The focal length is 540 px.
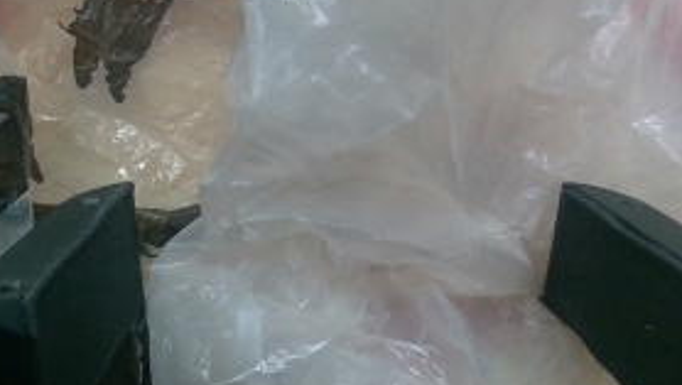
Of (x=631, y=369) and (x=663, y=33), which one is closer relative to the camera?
(x=631, y=369)

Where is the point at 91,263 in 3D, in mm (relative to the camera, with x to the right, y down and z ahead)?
(-33, 10, 69)

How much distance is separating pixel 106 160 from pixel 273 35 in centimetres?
3.9

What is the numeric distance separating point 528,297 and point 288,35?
6.3 cm

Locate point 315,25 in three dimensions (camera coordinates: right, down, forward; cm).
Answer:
(-0.5, -3.1, 9.7)

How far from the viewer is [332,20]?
9.7 cm

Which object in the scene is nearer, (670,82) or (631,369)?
(631,369)

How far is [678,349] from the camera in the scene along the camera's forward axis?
0.07 meters

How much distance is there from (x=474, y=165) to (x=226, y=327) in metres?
0.05

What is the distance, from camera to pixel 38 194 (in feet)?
0.30

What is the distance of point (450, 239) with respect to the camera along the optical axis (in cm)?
9.2

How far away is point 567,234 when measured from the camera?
0.289 ft

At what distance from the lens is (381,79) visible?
0.10 m

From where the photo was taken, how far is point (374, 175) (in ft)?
0.31

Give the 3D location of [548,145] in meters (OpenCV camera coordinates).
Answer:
(0.037, -0.008, 0.099)

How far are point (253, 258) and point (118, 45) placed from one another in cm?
5.6

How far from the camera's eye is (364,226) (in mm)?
91

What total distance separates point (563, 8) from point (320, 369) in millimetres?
80

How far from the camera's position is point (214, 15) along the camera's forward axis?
12.3 cm

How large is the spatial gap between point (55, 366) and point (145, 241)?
0.106ft
